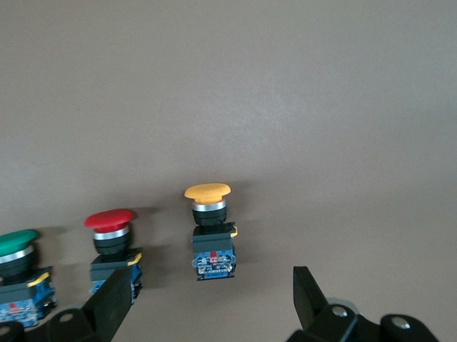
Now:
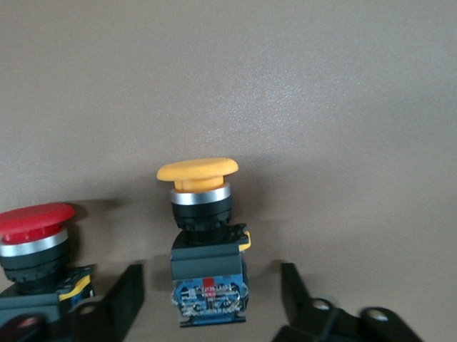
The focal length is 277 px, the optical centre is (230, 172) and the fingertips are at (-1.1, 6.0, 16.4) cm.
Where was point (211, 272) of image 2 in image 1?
[214, 249]
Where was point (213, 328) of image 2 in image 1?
[216, 280]
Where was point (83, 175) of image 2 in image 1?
[136, 192]
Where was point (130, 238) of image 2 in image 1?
[165, 230]
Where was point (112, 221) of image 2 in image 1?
[153, 220]
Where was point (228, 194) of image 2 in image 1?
[225, 205]
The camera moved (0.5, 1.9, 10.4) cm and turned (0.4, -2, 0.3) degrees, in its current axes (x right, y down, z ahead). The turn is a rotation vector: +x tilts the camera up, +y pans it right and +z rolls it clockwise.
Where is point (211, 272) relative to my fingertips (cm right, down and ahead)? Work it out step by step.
Same point in image 1: (214, 249)
Lens distortion: small
Corrected for the turn = (214, 249) rotated by (-0.4, 2, -0.3) degrees = (224, 251)
Disparity in y = 251 - 272 = -21 px
Pixels from centre = 251 - 172 = 79 px
Depth = (focal length * move down - pixels from centre * move ahead) / disparity = (277 * 1.9 - 79 * 10.4) / (-21) = (526.3 - 821.6) / (-21) = -295.3 / (-21) = 14.1 cm
Right of the camera = (x - centre x) * depth / focal length = (211 - 230) * 14.1 / 277 = -1.0 cm
Down from the camera = (y - centre y) * depth / focal length = (272 - 172) * 14.1 / 277 = 5.1 cm
From the fingertips = (right, down, depth) - fingertips = (-1.0, 5.1, 14.1) - (-1.1, 6.0, 16.4) = (0.1, -0.9, -2.3) cm
Would the fingertips close on that exact spot? maybe
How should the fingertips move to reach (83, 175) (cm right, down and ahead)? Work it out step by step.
Same point in image 1: (136, 192)
Lens distortion: small
Corrected for the turn = (136, 192) rotated by (-0.4, 2, -0.3) degrees = (147, 194)
Disparity in x = 147 - 83 = 64 px
Pixels from centre = 147 - 230 = -83 px
Depth = (focal length * move right - pixels from centre * move ahead) / disparity = (277 * 0.5 - (-83) * 10.4) / 64 = (138.5 - (-863.2)) / 64 = 1001.7 / 64 = 15.7 cm
Right of the camera = (x - centre x) * depth / focal length = (83 - 230) * 15.7 / 277 = -8.3 cm
Down from the camera = (y - centre y) * depth / focal length = (175 - 172) * 15.7 / 277 = 0.2 cm
From the fingertips = (right, down, depth) - fingertips = (-8.3, 0.2, 15.7) - (-1.1, 6.0, 16.4) = (-7.2, -5.8, -0.7) cm
Would the fingertips close on that exact spot? no
